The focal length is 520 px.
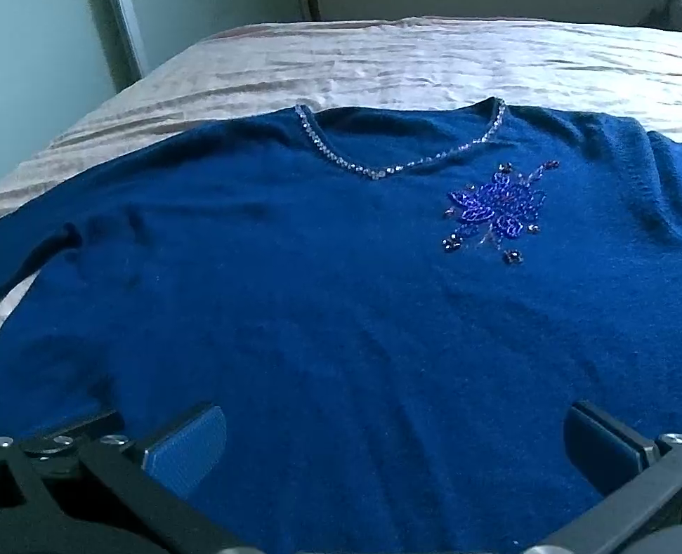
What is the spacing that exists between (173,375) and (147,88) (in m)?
0.563

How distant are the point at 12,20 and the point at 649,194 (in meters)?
1.015

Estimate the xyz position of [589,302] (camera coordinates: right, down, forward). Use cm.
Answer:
(12.0, 1.2, 23.3)

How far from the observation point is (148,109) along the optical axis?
0.587m

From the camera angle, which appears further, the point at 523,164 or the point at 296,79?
the point at 296,79

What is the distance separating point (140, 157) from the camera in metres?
0.458

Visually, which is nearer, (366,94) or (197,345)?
(197,345)

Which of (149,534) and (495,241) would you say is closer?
(149,534)

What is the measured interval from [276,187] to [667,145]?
282 mm

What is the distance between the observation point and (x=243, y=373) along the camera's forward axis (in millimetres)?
240

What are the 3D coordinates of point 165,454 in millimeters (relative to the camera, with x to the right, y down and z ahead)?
(-36, 35, 97)

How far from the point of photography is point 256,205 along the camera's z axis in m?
0.354

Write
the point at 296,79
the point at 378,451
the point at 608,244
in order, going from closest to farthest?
the point at 378,451, the point at 608,244, the point at 296,79

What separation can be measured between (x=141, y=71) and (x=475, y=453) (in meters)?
1.104

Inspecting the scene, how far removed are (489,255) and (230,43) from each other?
0.678 m

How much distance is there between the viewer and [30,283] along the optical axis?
34.1 centimetres

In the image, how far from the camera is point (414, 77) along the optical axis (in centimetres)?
51.9

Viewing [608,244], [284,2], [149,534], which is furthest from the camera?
[284,2]

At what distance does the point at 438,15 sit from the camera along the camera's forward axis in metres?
1.464

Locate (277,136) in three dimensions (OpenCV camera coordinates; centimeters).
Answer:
(-5.5, -11.7, 42.7)

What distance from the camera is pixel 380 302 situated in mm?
259

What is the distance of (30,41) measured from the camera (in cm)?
79.1

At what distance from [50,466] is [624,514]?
0.095m
